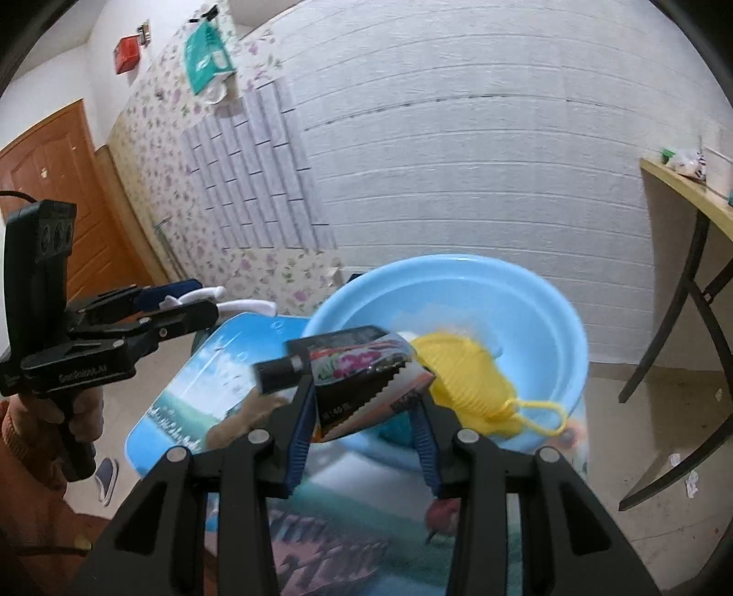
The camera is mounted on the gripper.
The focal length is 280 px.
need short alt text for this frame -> A black gripper holds a colourful packet in front of a light-blue basin, with a pale brick-patterned wall behind.
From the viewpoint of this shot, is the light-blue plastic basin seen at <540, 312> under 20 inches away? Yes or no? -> yes
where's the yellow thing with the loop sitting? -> It's in the light-blue basin.
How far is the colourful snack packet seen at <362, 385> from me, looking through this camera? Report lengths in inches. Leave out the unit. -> 4
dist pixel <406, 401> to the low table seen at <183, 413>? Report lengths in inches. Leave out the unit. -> 15
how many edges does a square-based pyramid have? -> It has 8 edges, 4 around the base and 4 going up to the apex.
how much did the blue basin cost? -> Can't tell, there's nothing in the photo showing what it cost.
